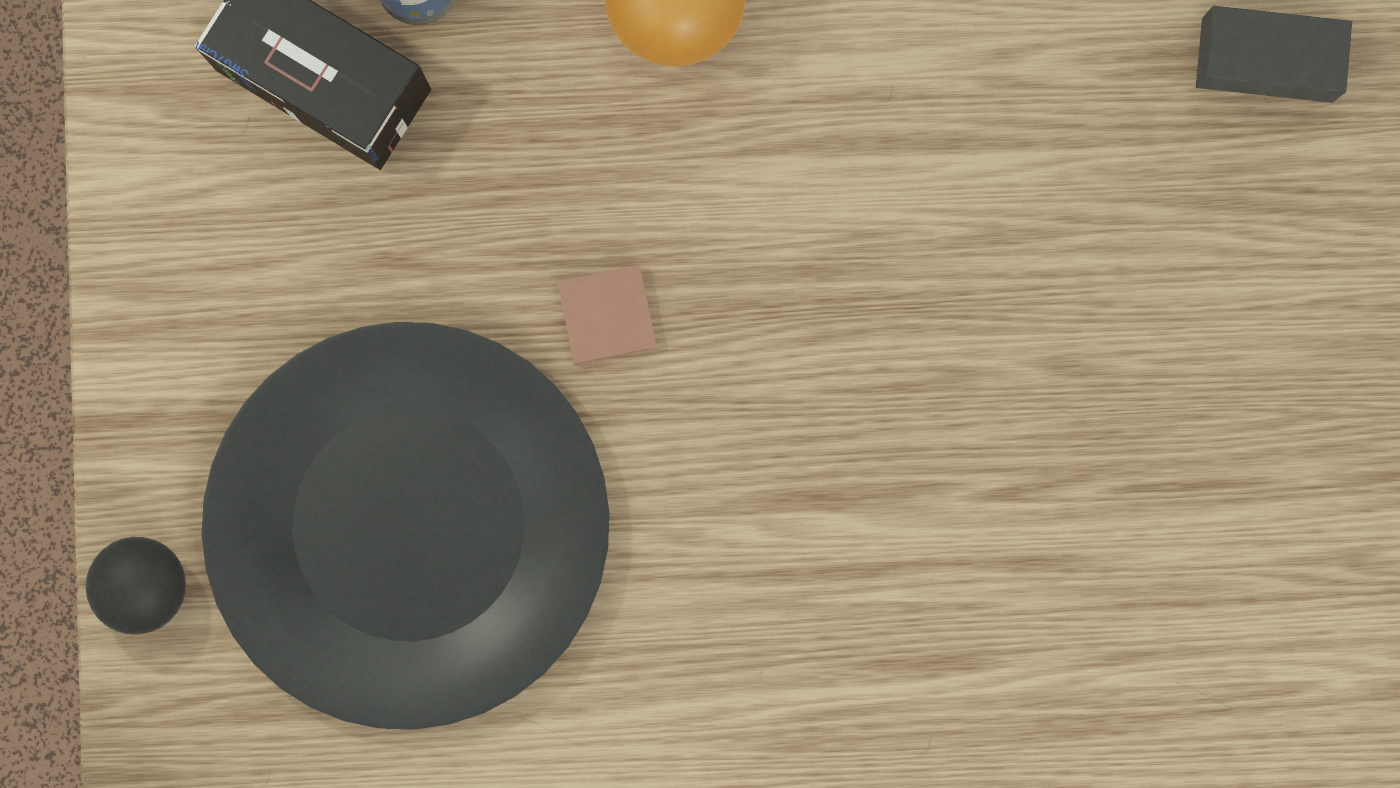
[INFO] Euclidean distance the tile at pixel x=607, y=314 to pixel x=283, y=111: 0.2 meters
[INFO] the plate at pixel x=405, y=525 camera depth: 1.3 meters
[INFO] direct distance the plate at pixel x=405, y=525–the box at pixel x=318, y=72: 0.3 meters
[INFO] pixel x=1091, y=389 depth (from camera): 1.4 meters
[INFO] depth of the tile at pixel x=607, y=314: 1.3 meters
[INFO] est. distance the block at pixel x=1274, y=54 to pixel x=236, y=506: 0.7 meters
